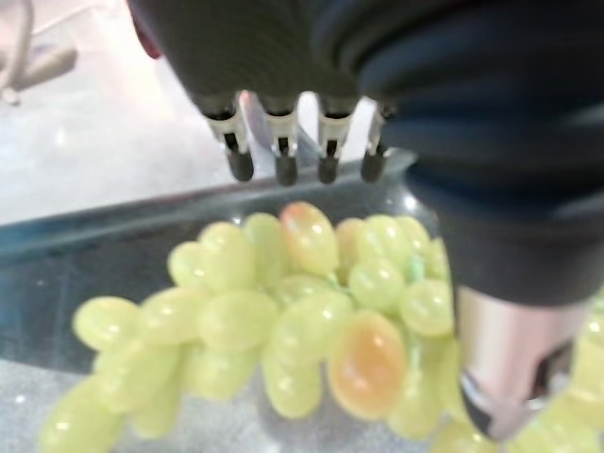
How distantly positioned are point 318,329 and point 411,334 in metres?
0.032

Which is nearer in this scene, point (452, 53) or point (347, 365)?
point (452, 53)

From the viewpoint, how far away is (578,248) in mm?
41

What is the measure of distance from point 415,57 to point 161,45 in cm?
5.3

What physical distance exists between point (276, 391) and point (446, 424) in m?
0.061

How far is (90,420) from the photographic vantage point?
8.4cm

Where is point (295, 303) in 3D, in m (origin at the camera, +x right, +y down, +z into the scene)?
(-0.005, 0.022, 0.108)

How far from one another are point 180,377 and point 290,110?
0.106 m

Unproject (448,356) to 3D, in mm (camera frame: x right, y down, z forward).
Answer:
(46, 37, 98)

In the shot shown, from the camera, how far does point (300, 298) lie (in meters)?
0.110

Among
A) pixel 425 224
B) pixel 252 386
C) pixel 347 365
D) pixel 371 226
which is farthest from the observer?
pixel 425 224

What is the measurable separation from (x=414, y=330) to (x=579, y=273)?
0.210 ft

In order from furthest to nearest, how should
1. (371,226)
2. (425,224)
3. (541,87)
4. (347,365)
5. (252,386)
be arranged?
(425,224) → (252,386) → (371,226) → (347,365) → (541,87)

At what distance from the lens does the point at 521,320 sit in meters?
0.049

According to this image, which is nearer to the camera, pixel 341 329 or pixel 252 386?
pixel 341 329

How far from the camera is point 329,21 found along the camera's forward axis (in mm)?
53

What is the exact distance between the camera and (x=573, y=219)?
40 mm

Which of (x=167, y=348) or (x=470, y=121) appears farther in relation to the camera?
(x=167, y=348)

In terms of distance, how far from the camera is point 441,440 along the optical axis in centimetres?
10.3

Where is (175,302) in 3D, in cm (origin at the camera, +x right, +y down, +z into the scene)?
(-4.6, 2.0, 10.1)

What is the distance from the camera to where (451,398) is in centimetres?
9.3

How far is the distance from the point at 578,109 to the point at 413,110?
22 millimetres

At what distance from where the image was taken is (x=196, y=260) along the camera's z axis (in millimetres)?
116
